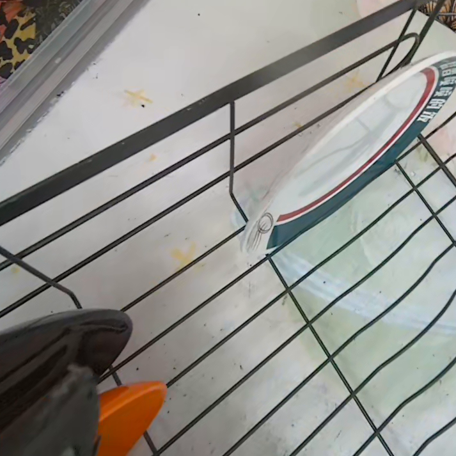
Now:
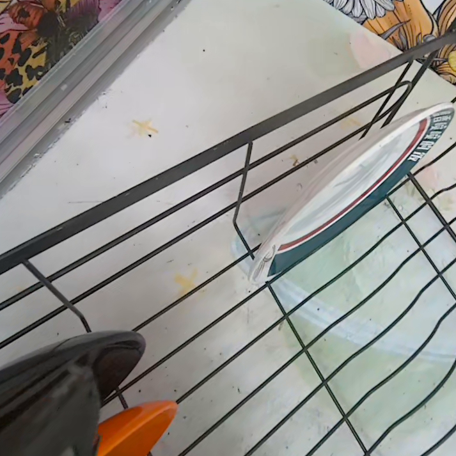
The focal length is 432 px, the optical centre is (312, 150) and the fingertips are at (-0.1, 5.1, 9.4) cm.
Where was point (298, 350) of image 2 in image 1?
[302, 324]
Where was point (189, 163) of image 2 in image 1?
[160, 124]
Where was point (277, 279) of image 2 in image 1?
[278, 251]
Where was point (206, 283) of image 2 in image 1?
[203, 257]
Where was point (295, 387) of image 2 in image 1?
[299, 363]
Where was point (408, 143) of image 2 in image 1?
[416, 101]
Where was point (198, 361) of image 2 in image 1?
[197, 337]
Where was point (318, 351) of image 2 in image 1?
[324, 325]
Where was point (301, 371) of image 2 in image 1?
[306, 346]
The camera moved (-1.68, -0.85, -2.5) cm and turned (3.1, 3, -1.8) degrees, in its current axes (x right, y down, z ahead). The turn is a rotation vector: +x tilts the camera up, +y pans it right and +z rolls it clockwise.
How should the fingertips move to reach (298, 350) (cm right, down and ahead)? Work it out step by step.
Same point in image 1: (302, 324)
Lens distortion: small
Corrected for the turn = (302, 324) rotated by (-3.1, -3, 1.8) degrees = (273, 352)
Disparity in x = 273 − 298 = -25 px
Pixels from centre = 273 − 312 = -39 px
Depth = (focal length × move right − pixels from centre × move ahead) / disparity = (432 × (-1.68) − (-39) × (-2.5)) / (-25) = (-725.76 − 97.5) / (-25) = -823.26 / (-25) = 32.9 cm
Right of the camera ≈ -1.1 cm
Down from the camera ≈ 14.3 cm
From the fingertips = (right, down, depth) − fingertips = (-1.1, 14.3, 32.9) − (-0.1, 5.1, 9.4) = (-1.0, 9.2, 23.5) cm
If I closed now, would that point be between the fingertips? no
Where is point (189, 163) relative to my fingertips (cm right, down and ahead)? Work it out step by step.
Same point in image 1: (160, 124)
Lens distortion: small
Corrected for the turn = (160, 124) rotated by (-3.1, -3, 1.8) degrees = (135, 142)
Disparity in x = 135 − 189 = -54 px
Pixels from centre = 135 − 312 = -177 px
Depth = (focal length × move right − pixels from centre × move ahead) / disparity = (432 × (-1.68) − (-177) × (-2.5)) / (-54) = (-725.76 − 442.5) / (-54) = -1168.26 / (-54) = 21.6 cm
Right of the camera = (x − centre x) × depth / focal length = (189 − 312) × 21.6 / 432 = -6.2 cm
Down from the camera = (y − centre y) × depth / focal length = (163 − 150) × 21.6 / 432 = 0.7 cm
From the fingertips = (right, down, depth) − fingertips = (-6.2, 0.7, 21.6) − (-0.1, 5.1, 9.4) = (-6.1, -4.4, 12.2) cm
If I closed now, would that point be between the fingertips? no
